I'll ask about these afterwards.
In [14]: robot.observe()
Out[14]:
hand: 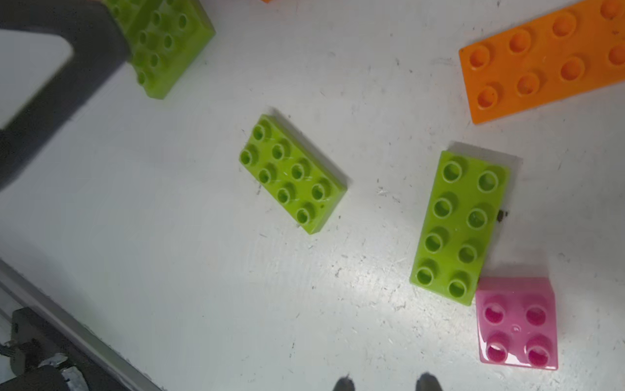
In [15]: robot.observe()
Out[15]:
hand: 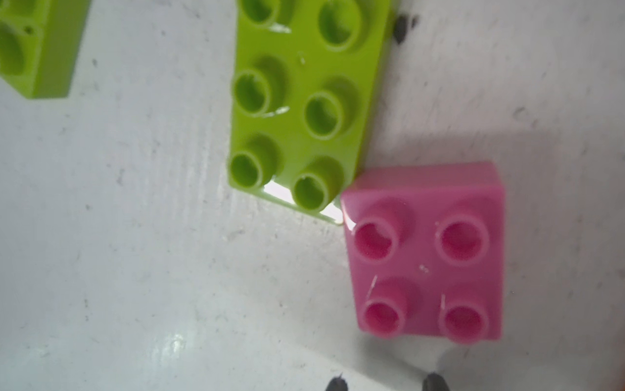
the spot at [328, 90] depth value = 68 mm.
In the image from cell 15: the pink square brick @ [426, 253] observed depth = 69 mm.
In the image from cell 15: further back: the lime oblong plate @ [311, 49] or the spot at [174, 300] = The spot at [174, 300].
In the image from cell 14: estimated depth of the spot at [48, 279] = 334 mm.
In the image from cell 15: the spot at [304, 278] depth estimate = 97 mm.
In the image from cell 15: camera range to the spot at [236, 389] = 121 mm.
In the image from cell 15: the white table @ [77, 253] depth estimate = 125 mm.
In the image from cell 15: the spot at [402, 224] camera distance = 68 mm.
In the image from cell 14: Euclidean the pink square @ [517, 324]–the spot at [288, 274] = 122 mm.
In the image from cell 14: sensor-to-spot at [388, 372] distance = 173 mm.
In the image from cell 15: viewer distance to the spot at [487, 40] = 64 mm.
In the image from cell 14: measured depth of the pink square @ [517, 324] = 129 mm.
